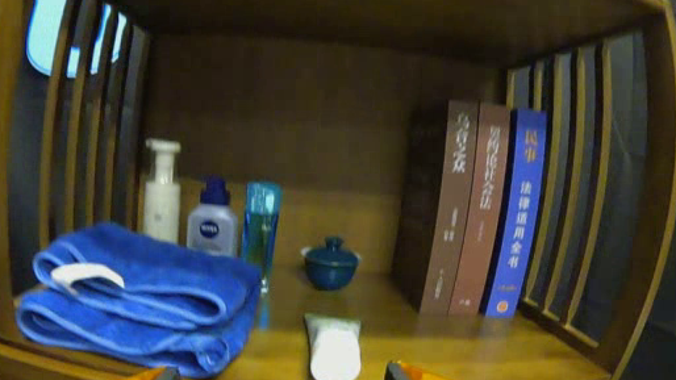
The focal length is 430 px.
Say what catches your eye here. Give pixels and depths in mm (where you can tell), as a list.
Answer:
- folded blue towel [145,300]: 288 mm
- white pump bottle [162,192]: 453 mm
- dark blue lidded cup [332,263]: 488 mm
- countertop [460,355]: 353 mm
- clear blue bottle [263,226]
- small blue-capped bottle [211,220]: 482 mm

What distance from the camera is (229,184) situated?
1.916 feet

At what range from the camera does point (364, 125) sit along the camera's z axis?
0.60 meters

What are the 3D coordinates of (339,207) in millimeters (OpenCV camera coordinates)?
(3, 27, 604)

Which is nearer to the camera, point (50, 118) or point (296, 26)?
point (50, 118)

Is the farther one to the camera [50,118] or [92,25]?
[92,25]

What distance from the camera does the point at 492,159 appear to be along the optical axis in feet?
1.47

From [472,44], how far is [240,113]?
332mm

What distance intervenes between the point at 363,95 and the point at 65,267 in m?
0.46

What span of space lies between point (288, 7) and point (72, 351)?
1.433 feet

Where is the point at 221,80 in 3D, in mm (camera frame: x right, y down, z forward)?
(-160, -177, 571)

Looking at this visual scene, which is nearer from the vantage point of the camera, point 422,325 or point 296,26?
point 422,325

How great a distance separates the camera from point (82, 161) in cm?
41.6

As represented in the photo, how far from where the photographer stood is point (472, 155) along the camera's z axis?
1.465 ft

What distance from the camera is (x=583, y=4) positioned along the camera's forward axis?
0.31 meters

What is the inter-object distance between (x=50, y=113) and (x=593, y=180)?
527 millimetres

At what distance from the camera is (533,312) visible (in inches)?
17.76

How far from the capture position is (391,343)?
1.224 ft
